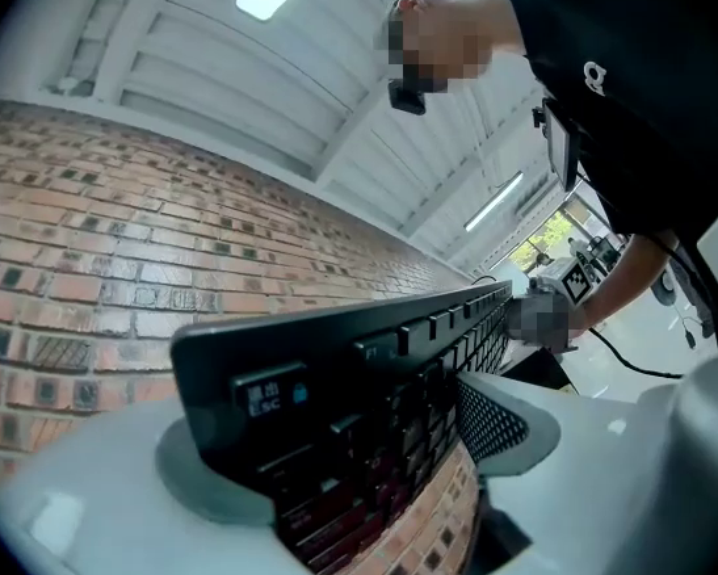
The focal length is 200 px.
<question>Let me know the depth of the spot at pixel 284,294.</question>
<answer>Its depth is about 53.7cm.</answer>
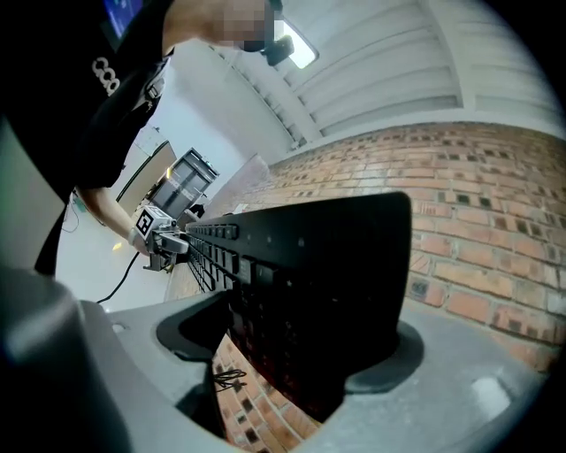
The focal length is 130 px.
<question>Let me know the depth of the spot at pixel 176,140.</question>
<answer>Its depth is about 200.8cm.</answer>
